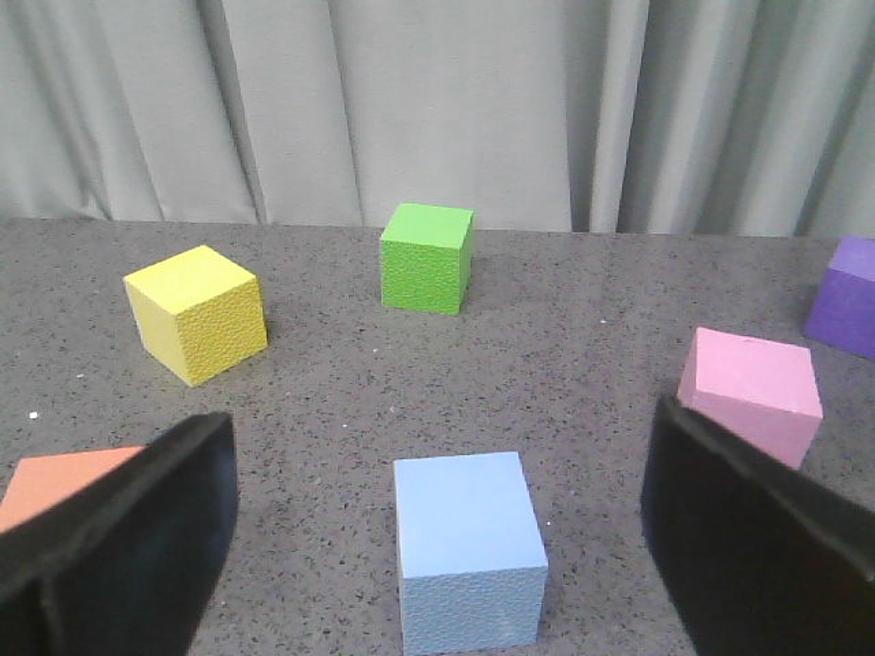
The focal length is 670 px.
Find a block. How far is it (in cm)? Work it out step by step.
Pixel: (472, 559)
Edge pixels: (398, 558), (543, 548)
Span in the image = sqrt((543 - 398)^2 + (558 - 548)^2) = 145 px
Physical span: about 6.0 cm
Depth = focal length * physical span / span in the image = 670 * 6.0 / 145 = 27.7 cm
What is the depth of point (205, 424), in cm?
9.6
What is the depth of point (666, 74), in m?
0.58
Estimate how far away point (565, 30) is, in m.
0.54
